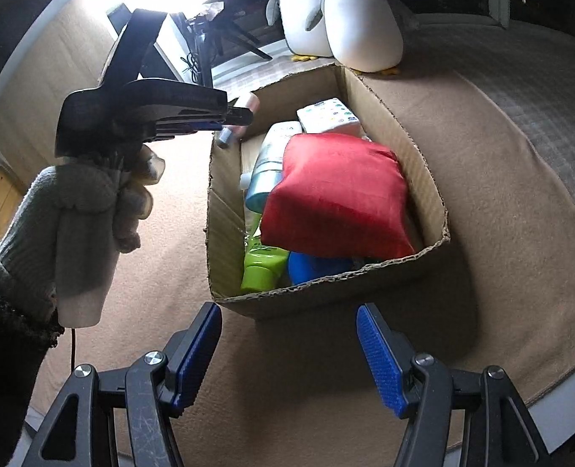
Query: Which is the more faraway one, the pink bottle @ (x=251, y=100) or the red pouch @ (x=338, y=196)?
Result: The pink bottle is more distant.
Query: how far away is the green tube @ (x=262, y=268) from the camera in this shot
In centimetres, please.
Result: 20.2 centimetres.
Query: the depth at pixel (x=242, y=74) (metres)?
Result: I'd estimate 0.498 metres.
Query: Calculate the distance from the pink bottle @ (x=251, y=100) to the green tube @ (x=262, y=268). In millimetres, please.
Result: Around 157 millimetres.
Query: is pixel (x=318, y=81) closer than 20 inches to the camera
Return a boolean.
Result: True
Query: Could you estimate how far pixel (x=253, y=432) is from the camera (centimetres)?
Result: The camera is 16.8 centimetres from pixel (x=253, y=432).
